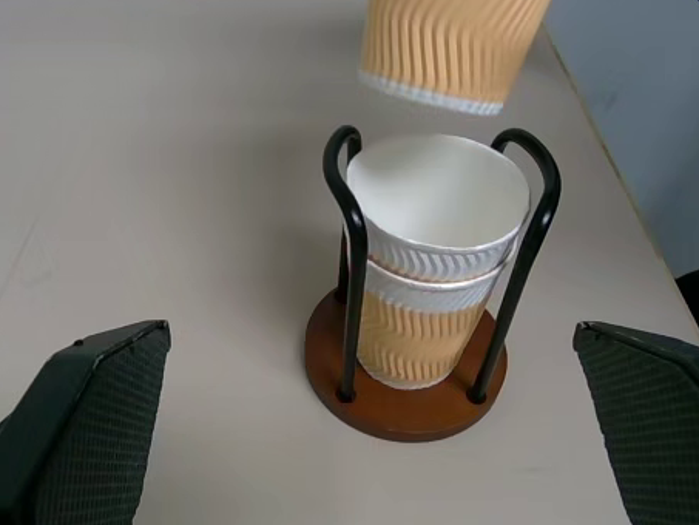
> Depth reading at the spot at pixel <17, 196>? Reply in plain English.
The range from the camera to the spot at pixel <17, 196> is 0.381 m.
> Checking: how far is the spot at pixel <634, 284> from my camera right now? Reply in plain English.
From where the picture was taken, the spot at pixel <634, 284> is about 0.371 m away.
> Which one is less deep in the scene, the spot at pixel <483, 301> or the spot at pixel <636, 417>? Reply in plain English.
Checking the spot at pixel <483, 301> against the spot at pixel <636, 417>, the one with less depth is the spot at pixel <636, 417>.
> Which is farther out, the spot at pixel <392, 229> or the spot at pixel <287, 436>? Reply in plain English.
Checking the spot at pixel <392, 229> against the spot at pixel <287, 436>, the farther from the camera turns out to be the spot at pixel <287, 436>.
